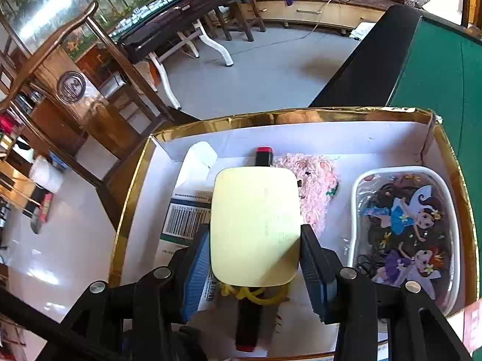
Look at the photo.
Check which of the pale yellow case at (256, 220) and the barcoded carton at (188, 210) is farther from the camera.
The barcoded carton
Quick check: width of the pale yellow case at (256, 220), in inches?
Around 1.7 in
